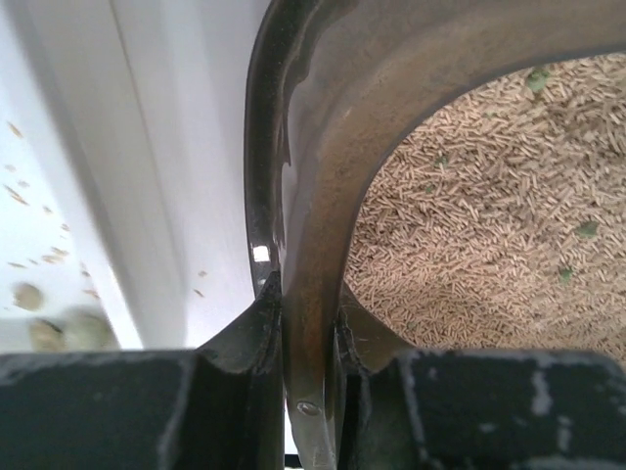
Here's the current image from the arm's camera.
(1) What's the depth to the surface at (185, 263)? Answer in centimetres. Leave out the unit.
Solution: 23.3
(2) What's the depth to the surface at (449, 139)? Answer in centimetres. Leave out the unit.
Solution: 16.1
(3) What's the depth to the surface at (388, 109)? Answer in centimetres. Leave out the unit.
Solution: 7.3
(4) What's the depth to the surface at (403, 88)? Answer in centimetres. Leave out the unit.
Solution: 7.1
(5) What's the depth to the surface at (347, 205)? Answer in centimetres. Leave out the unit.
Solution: 8.5
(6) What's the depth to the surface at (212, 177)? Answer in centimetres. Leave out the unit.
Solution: 20.3
